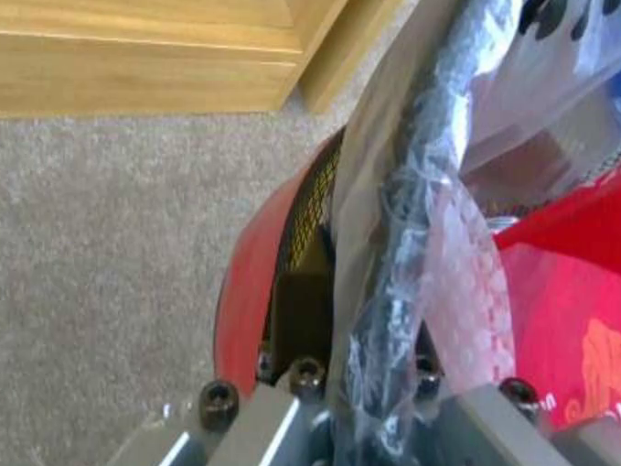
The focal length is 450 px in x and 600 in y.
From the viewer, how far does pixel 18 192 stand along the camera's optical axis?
39.0 centimetres

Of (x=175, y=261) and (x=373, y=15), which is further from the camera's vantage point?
(x=373, y=15)

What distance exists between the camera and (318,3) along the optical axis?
1.659ft

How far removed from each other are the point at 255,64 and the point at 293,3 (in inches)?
3.13

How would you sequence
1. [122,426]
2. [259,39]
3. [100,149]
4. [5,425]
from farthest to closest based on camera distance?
[259,39] > [100,149] > [122,426] > [5,425]

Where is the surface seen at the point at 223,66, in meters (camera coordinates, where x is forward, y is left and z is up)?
(0.486, 0.094, 0.134)

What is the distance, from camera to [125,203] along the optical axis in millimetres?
444

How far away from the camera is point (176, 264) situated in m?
0.45

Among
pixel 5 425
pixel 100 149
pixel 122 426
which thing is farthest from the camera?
pixel 100 149

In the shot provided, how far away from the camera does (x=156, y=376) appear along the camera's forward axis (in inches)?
16.04

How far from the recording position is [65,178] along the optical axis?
41.8cm

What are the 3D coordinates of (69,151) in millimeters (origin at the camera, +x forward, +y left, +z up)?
(427, 235, 59)

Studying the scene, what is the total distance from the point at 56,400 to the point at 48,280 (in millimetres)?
80

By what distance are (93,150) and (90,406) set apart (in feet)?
0.63

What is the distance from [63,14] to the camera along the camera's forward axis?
373 millimetres

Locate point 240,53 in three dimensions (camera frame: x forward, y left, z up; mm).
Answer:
(483, 75, 143)

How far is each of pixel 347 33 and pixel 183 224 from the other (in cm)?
26.9

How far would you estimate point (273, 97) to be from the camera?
22.45 inches

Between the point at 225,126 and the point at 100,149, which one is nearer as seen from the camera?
the point at 100,149

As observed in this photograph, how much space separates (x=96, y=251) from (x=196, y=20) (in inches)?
7.80

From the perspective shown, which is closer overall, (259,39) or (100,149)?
(100,149)

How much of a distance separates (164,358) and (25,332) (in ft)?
0.39

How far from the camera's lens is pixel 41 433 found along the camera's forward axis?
343 millimetres
